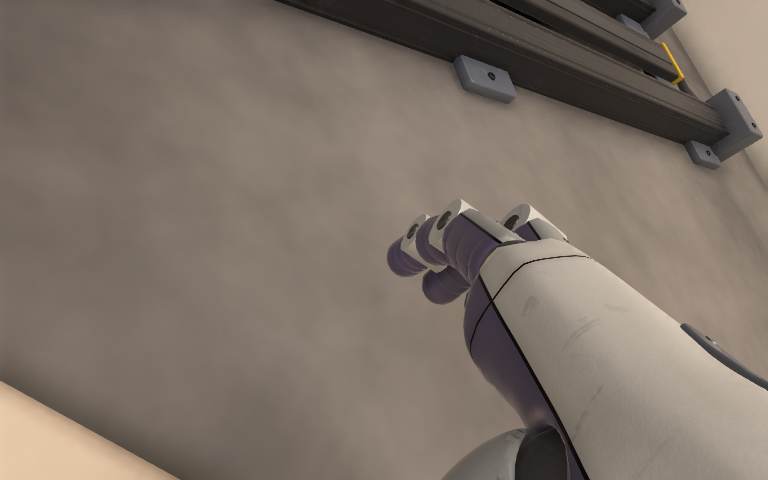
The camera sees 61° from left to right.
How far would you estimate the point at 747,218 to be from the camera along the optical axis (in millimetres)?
815

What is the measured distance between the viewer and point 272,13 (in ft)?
1.359

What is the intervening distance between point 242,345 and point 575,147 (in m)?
0.417

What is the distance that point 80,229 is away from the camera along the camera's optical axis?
0.263m

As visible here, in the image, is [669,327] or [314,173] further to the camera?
[314,173]

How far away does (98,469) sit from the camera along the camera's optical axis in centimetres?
20.4

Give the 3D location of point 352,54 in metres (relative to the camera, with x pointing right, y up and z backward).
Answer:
(-0.022, 0.127, -0.448)

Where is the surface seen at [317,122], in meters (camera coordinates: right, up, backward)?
(-0.040, 0.070, -0.389)

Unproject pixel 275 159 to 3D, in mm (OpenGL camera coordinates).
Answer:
(-59, 43, -351)

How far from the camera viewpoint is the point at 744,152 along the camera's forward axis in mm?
963

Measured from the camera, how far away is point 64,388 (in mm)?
230

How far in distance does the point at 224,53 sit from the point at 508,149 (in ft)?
0.801

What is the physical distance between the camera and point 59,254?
0.829 feet

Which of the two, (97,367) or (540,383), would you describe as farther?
(97,367)

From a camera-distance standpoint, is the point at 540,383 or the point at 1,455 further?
the point at 1,455

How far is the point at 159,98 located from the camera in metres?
0.322

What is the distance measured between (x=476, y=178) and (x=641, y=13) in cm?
57.1

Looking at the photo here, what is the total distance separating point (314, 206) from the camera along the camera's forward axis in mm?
352

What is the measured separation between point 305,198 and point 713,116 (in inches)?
25.31

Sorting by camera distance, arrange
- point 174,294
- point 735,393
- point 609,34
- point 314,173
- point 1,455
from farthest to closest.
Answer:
point 609,34 → point 314,173 → point 174,294 → point 1,455 → point 735,393

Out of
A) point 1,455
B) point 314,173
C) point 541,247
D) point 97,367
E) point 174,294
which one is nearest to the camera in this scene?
point 541,247

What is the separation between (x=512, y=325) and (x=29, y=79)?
25.6 centimetres

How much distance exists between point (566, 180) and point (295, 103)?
27.1 cm
